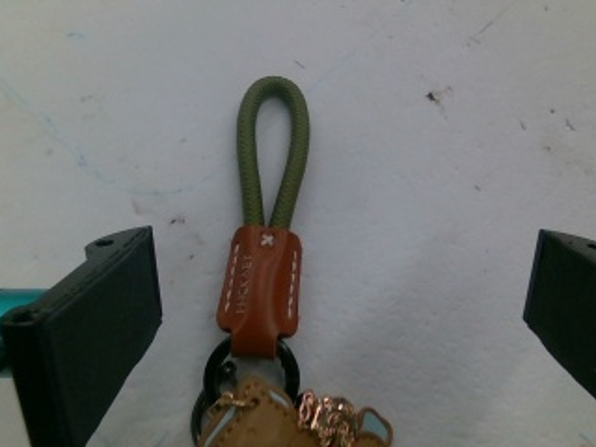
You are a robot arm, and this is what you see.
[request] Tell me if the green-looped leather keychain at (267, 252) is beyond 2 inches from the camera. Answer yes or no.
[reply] yes
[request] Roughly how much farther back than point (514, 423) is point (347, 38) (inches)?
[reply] 2
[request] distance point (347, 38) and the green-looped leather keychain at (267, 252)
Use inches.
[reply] 4
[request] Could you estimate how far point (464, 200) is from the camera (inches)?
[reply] 6
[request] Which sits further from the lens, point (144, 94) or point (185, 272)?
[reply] point (144, 94)
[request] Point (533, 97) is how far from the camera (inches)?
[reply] 7
